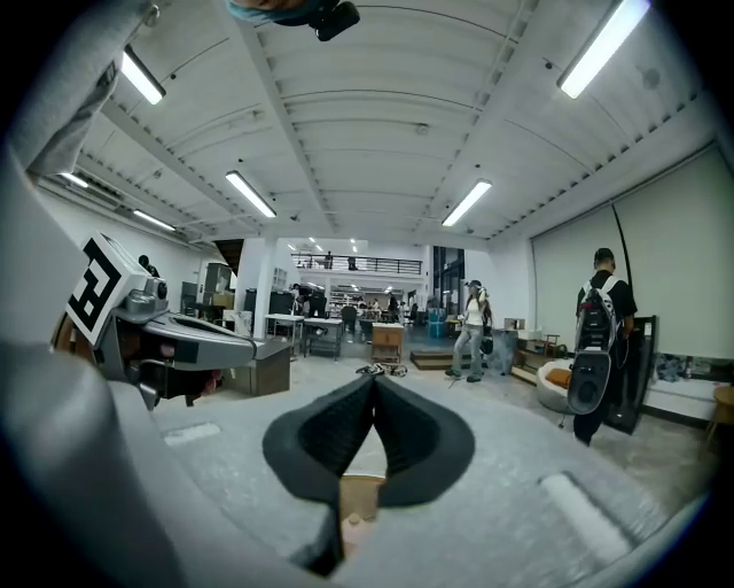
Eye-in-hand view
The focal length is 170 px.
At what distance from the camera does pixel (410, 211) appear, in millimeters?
Maybe 3180 mm.
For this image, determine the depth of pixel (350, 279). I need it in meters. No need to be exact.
About 5.56 m from the camera.
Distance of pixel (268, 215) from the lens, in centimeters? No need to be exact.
Around 277 cm.
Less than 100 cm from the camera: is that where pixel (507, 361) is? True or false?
False.
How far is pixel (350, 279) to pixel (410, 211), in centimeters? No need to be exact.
Looks like 303 cm.
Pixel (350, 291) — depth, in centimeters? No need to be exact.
It's 561 cm away.
